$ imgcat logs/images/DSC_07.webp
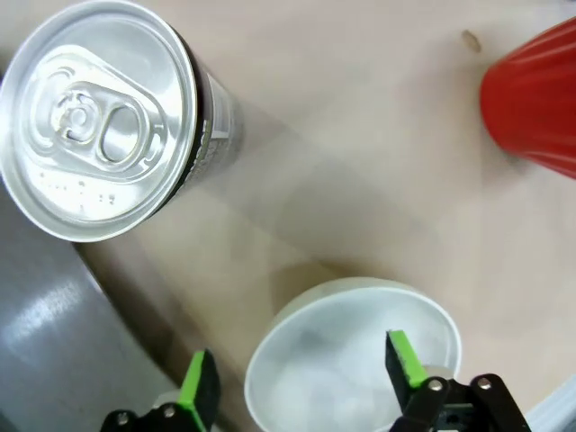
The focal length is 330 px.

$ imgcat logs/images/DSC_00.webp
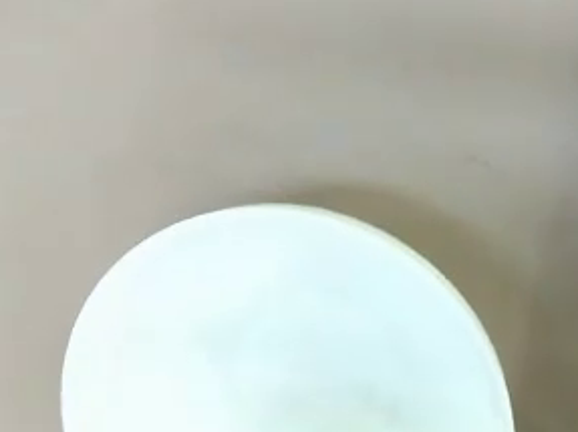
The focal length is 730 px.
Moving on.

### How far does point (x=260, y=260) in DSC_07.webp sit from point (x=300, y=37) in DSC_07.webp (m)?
approximately 0.122 metres

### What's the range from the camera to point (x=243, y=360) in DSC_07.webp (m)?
approximately 0.197 metres

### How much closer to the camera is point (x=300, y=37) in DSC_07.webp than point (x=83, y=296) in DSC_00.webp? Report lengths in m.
0.078 metres

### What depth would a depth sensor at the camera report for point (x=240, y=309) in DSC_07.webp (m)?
approximately 0.186 metres

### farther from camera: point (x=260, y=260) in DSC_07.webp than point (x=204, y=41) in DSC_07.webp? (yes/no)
yes

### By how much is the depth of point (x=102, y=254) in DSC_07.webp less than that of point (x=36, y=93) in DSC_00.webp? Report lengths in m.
0.058 metres

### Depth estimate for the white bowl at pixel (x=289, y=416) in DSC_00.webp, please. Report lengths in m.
approximately 0.163 metres

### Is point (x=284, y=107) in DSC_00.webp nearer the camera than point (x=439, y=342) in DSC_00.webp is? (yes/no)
no

